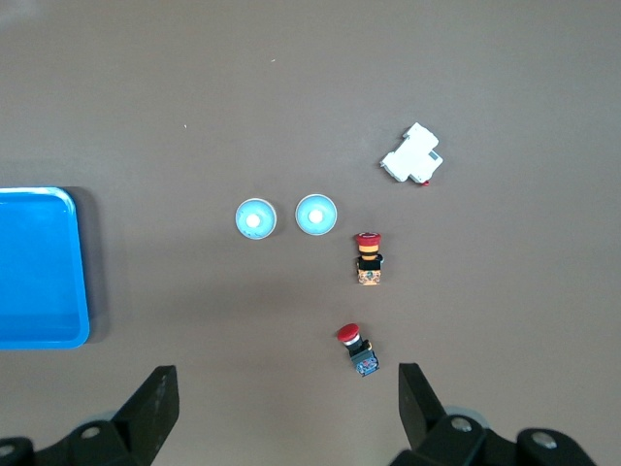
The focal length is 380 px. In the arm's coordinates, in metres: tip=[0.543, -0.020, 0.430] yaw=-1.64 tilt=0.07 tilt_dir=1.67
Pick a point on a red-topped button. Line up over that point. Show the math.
Red-topped button: pixel (350, 330)
Where the gripper would land: (322, 237)
Offset right in the image ≈ 0.044 m
Offset up in the image ≈ -0.145 m
Image right, in the arm's axes = (cos(yaw), sin(yaw)) = (cos(-1.64), sin(-1.64)) = (-0.069, -0.998)
Image up, in the arm's axes = (-sin(yaw), cos(yaw)) = (0.998, -0.069)
Move = offset right * image right + offset up * image up = 0.044 * (-0.069, -0.998) + (-0.145) * (0.998, -0.069) = (-0.148, -0.034) m
New position = tip + move = (0.543, -0.020) + (-0.148, -0.034) = (0.395, -0.054) m
Distance to move = sqrt((-0.148)^2 + (-0.034)^2) = 0.152 m
Lined up before moving (within 0.02 m)? 0.152 >= 0.02, so no
